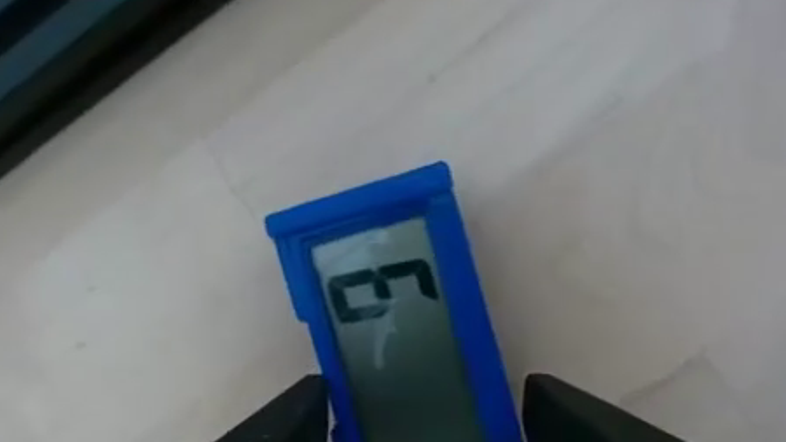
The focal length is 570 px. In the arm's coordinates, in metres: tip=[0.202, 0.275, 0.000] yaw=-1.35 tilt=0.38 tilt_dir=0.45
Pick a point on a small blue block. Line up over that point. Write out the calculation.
Small blue block: at (402, 350)
Going straight down, the gripper lands at: (423, 392)
Offset right in the picture ≈ -0.004 m
Offset up in the picture ≈ 0.009 m
Picture right, in the arm's axes = (cos(yaw), sin(yaw)) = (cos(-1.35), sin(-1.35)) = (0.219, -0.976)
Picture up, in the arm's axes = (-sin(yaw), cos(yaw)) = (0.976, 0.219)
Move = offset right × picture right + offset up × picture up = -0.004 × (0.219, -0.976) + 0.009 × (0.976, 0.219) = (0.008, 0.006) m
Target = tip + move = (0.202, 0.275) + (0.008, 0.006) = (0.210, 0.281) m
Distance to move = √(0.008² + 0.006²) = 0.010 m
Lined up before moving (within 0.02 m)? 0.010 < 0.02, so yes
